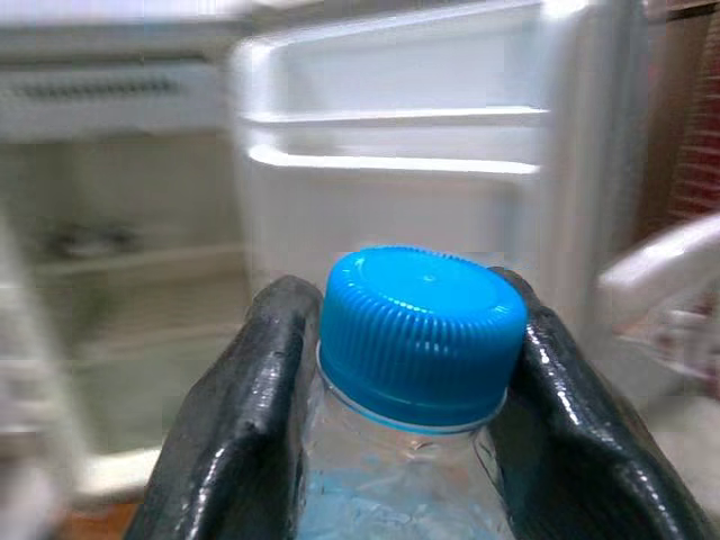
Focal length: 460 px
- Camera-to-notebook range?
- not in frame
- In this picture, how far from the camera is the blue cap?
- 6.0 cm
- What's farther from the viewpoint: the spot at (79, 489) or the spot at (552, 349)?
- the spot at (79, 489)
